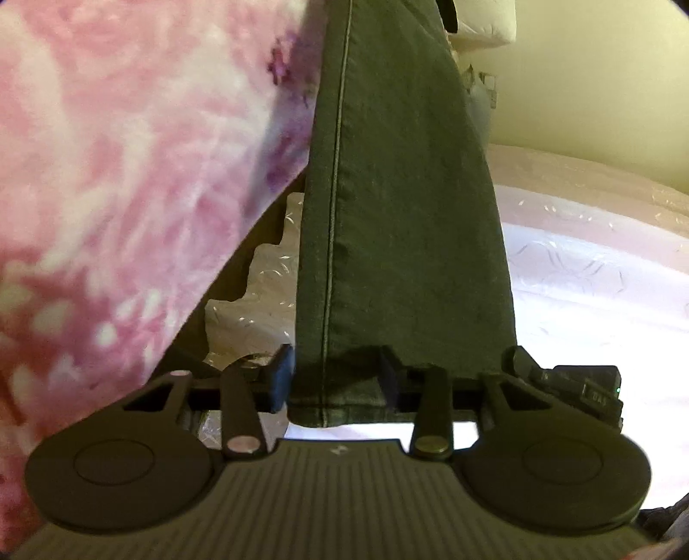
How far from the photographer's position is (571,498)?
0.136 ft

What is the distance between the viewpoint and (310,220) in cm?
15.6

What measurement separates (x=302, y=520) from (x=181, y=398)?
0.169 ft

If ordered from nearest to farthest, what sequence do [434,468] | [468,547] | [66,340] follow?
[468,547] < [434,468] < [66,340]

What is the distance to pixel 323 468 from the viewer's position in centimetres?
6.1

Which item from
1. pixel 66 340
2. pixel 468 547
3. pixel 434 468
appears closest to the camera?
pixel 468 547

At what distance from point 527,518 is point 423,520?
0.020 m

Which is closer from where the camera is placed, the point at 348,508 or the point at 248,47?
the point at 348,508

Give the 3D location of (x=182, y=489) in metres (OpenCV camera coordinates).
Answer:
(-0.032, 0.040, 0.050)

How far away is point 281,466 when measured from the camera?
61 millimetres

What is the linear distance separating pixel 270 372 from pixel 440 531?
7.3cm

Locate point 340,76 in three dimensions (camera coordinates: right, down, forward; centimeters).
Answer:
(-0.2, -13.1, 16.8)

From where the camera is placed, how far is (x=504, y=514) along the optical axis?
0.044 m

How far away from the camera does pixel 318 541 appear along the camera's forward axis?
42mm

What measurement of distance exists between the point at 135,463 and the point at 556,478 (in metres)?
0.091

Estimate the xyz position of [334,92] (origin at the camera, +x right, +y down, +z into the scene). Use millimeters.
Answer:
(-6, -116, 167)

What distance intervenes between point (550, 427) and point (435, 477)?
3.4 cm

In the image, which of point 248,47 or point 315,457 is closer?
point 315,457

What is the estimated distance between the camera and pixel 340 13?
172mm

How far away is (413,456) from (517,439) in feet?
0.084

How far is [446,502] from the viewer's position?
4.9cm

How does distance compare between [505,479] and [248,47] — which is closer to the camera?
[505,479]

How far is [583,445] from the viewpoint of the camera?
0.180 feet
